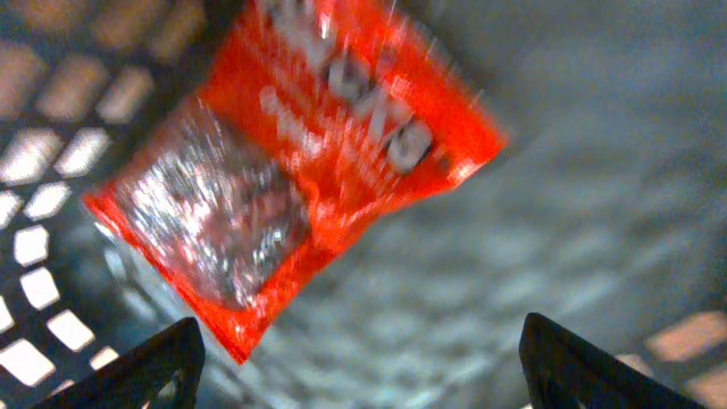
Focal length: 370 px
how far is the snack bag at pixel <332, 128> in front of gripper along the direction its pointing
In m, please. Reply in plain English.
Projected onto the approach axis, the distance from the fingertips to the snack bag at pixel <332, 128> comes to 0.064 m.
Q: in the gripper's own frame, how should the end effector translate to align with the snack bag at pixel <332, 128> in m? Reply in plain English.
The end effector points straight at the snack bag at pixel <332, 128> after shifting 0.011 m to the left and 0.037 m up.
